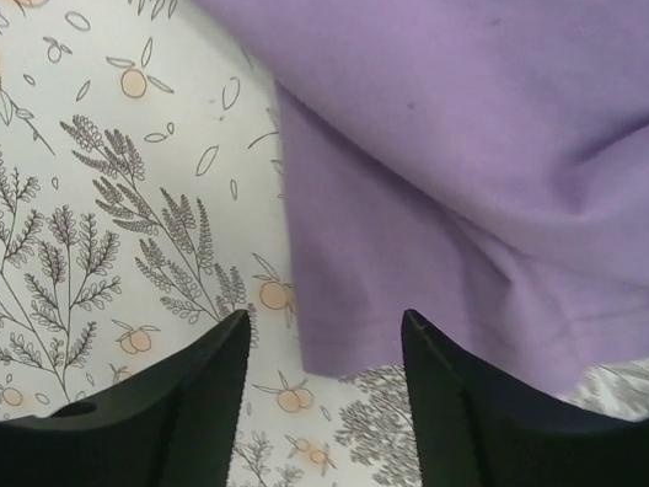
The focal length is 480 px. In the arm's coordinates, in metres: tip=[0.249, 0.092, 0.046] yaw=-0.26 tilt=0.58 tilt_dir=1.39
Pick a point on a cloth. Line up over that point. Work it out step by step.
Cloth: pixel (502, 123)
Where the gripper would land: (329, 282)
Error right in the picture ≈ 0.056 m
Error up in the picture ≈ 0.057 m
Picture right, in the arm's axes = (cos(yaw), sin(yaw)) = (cos(-0.26), sin(-0.26)) = (0.966, -0.257)
Picture up, in the arm's axes = (-sin(yaw), cos(yaw)) = (0.257, 0.966)
Move = error right × picture right + error up × picture up = 0.056 × (0.966, -0.257) + 0.057 × (0.257, 0.966) = (0.069, 0.041) m
Target = tip + move = (0.249, 0.092) + (0.069, 0.041) = (0.318, 0.133) m
Distance to move = √(0.069² + 0.041²) = 0.080 m
Lined up already (within 0.02 m)? 0.080 ≥ 0.02, so no
